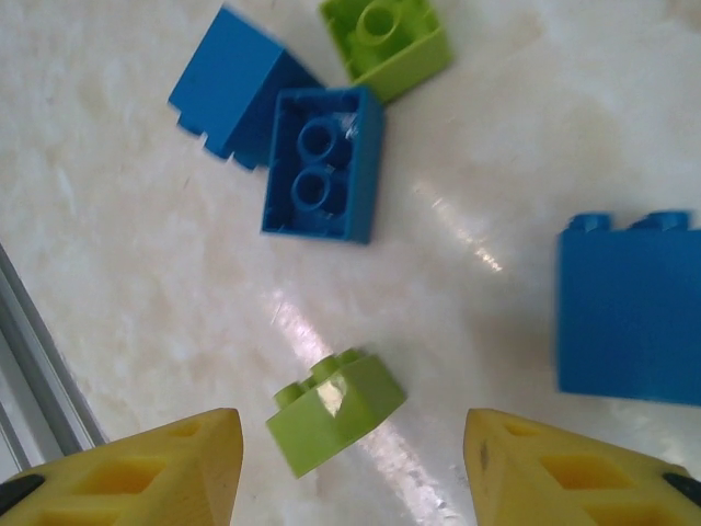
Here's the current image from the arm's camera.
Which is nearer to us in this shot, the spot at pixel (x=43, y=490) or the small lime green brick at (x=329, y=411)? Answer: The spot at pixel (x=43, y=490).
farther from camera: the table at (x=131, y=274) or the upturned blue brick at (x=321, y=164)? Answer: The table.
Tell me how far into the scene the larger blue brick at (x=630, y=307) sits, measured from the camera. I need it in millimetres. Answer: ~96 mm.
